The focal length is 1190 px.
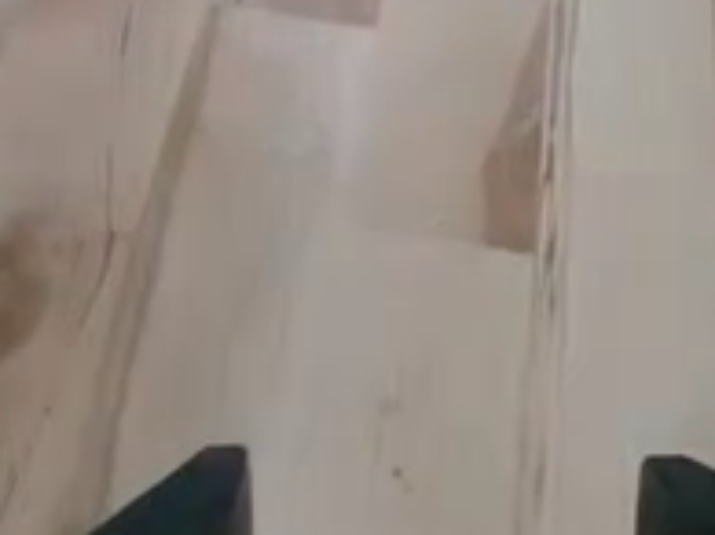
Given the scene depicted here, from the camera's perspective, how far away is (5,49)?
0.290m

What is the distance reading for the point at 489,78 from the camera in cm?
30.1

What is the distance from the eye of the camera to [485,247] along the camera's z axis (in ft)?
0.885

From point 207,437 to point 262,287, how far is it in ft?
0.125

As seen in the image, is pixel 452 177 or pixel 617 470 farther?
pixel 452 177

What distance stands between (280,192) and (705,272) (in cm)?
9.9

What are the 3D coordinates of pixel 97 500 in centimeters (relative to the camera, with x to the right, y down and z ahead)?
(-5.0, 4.5, 22.4)

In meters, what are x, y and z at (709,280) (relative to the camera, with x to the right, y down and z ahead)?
(0.079, 0.003, 0.270)

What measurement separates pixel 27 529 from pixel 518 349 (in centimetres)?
10.7

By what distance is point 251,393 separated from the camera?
0.792 ft

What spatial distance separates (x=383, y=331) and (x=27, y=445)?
0.077m

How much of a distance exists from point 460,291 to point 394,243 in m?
0.019

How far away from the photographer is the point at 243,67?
295mm

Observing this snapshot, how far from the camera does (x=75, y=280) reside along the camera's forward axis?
253mm

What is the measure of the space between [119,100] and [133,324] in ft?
0.209

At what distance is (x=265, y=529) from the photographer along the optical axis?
0.736 feet

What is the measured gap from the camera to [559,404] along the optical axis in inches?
9.73

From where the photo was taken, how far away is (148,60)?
29.3 centimetres

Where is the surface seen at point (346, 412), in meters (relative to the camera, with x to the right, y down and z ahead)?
(-0.002, 0.030, 0.241)
